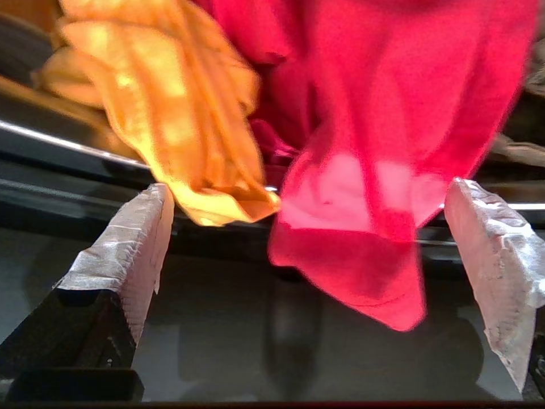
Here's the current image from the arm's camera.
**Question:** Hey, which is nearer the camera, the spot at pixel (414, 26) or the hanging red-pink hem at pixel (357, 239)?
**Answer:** spot at pixel (414, 26)

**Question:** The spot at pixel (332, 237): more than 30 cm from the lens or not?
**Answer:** No

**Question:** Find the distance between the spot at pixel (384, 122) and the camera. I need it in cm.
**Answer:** 11.0

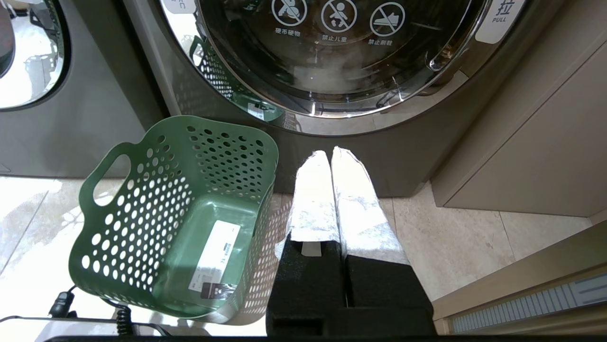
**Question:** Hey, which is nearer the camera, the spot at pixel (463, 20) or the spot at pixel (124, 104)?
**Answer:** spot at pixel (463, 20)

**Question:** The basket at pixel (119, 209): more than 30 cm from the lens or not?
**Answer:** Yes

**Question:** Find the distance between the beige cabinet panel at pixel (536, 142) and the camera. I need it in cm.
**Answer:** 63.4

